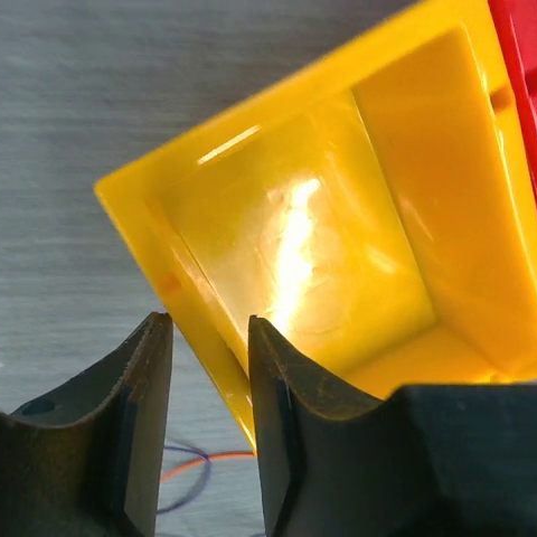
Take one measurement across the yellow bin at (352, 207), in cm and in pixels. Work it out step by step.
Physical size ≈ 13.3 cm
Edge pixels: (146, 275), (529, 177)
Size in pixels = sqrt((529 - 146)^2 + (275 - 177)^2) = 395 px
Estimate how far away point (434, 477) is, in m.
0.031
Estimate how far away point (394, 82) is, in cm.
16.6
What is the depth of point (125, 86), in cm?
18.3
